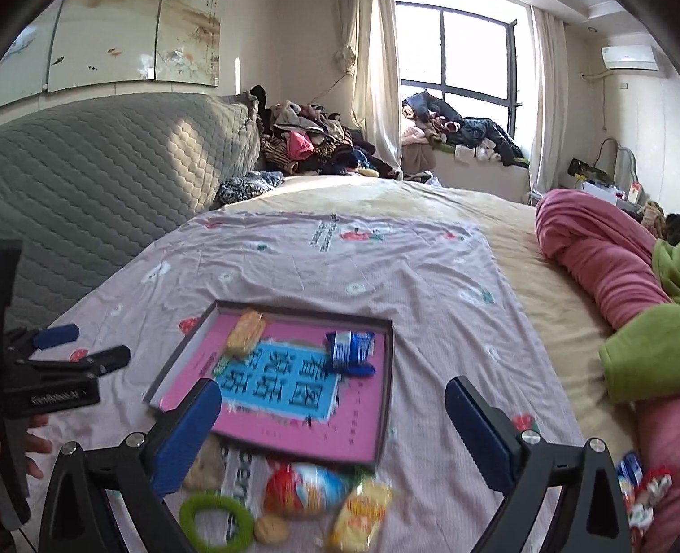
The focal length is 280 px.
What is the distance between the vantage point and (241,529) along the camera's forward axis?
0.156 m

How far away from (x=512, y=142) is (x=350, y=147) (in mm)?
1884

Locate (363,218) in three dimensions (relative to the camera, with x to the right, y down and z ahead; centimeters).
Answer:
(7.5, -18.3, 86.2)

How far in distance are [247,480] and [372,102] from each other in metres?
2.544

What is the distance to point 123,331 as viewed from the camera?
40.1 cm

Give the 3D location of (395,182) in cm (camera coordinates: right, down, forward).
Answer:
(30.6, -52.7, 144.9)

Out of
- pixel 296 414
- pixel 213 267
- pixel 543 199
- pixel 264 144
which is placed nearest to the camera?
pixel 296 414

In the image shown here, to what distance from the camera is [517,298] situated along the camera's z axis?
1.657ft

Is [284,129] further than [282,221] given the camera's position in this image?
Yes

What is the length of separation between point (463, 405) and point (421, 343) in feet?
1.068

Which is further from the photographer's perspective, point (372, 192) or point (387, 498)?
point (372, 192)

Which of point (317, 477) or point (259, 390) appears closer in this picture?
point (317, 477)

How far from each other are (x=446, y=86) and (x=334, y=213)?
9.466 feet

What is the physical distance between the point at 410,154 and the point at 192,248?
2244mm

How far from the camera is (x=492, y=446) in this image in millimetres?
64

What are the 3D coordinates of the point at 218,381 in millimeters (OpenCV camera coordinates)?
(-169, 144, 336)

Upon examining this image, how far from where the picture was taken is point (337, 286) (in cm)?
52.1

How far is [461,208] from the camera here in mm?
1089

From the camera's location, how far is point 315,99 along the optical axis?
2175 mm

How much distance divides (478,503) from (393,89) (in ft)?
8.693

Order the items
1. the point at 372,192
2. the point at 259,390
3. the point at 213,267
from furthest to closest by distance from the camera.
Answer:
the point at 372,192, the point at 213,267, the point at 259,390

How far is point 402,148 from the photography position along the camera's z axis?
2.302m

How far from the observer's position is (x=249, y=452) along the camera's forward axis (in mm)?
252
